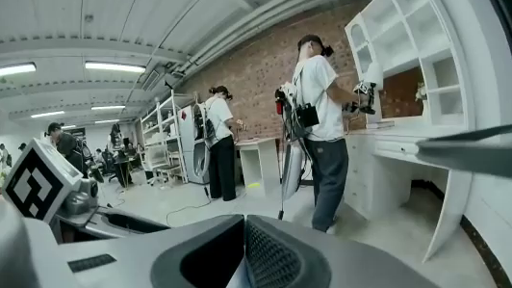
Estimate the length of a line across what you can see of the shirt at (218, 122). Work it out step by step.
Real span ≈ 54.9 cm
Edges: (217, 95), (220, 138)
Span in the image = √((220 − 217)² + (138 − 95)²) = 43 px
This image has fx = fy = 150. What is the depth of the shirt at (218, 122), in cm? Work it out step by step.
Distance from the camera = focal length × real span / span in the image = 150 × 54.9 / 43 = 191.5 cm
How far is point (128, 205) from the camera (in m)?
1.972
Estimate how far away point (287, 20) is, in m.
1.817
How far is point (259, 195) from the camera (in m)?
1.946
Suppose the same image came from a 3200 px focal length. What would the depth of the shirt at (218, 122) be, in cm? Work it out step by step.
Distance from the camera = focal length × real span / span in the image = 3200 × 54.9 / 43 = 4085.6 cm
